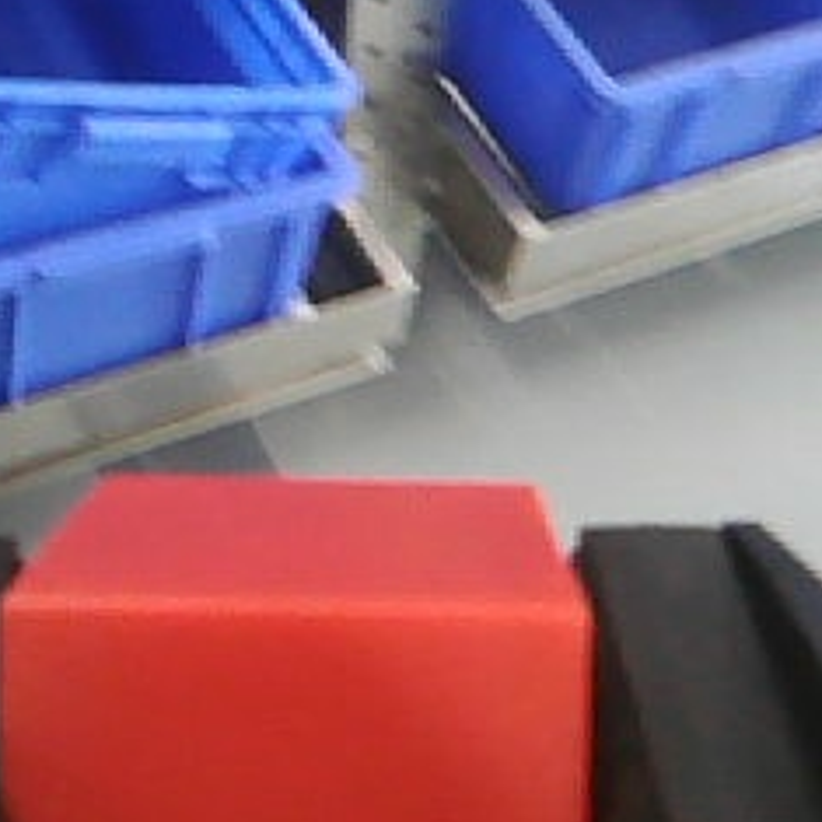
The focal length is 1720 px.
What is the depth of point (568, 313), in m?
1.600
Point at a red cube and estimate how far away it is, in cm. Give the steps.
Position in the image: (302, 704)
Endpoints: (1, 774), (585, 774)
Size in the image = 585 - 1 = 584 px
True size ~ 3.5 cm
Distance = focal length * true size / size in the image = 1720 * 3.5 / 584 = 10.3 cm
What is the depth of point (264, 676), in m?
0.101
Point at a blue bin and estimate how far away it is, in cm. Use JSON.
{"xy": [683, 5], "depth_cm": 155.4}
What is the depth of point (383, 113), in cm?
137.4
